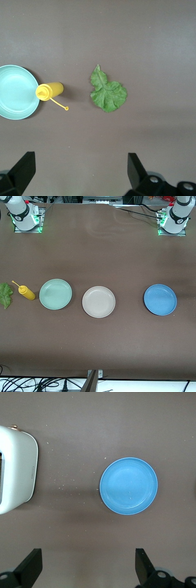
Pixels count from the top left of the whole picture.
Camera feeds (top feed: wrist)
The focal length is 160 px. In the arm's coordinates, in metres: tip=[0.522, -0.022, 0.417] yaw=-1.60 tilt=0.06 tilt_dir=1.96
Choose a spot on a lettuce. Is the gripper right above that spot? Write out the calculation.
Lettuce: at (108, 90)
Going straight down, the gripper lands at: (95, 99)
Error right in the image ~ 0.046 m
Error up in the image ~ 0.030 m
Image right, in the arm's axes = (cos(yaw), sin(yaw)) = (cos(-1.60), sin(-1.60)) = (-0.029, -1.000)
Image up, in the arm's axes = (-sin(yaw), cos(yaw)) = (1.000, -0.029)
Move = error right * image right + error up * image up = 0.046 * (-0.029, -1.000) + 0.030 * (1.000, -0.029) = (0.029, -0.047) m
Goal = tip + move = (0.522, -0.022) + (0.029, -0.047) = (0.551, -0.069) m
Distance to move = sqrt(0.029**2 + (-0.047)**2) = 0.055 m
Lined up (within 0.02 m)? 0.055 >= 0.02, so no
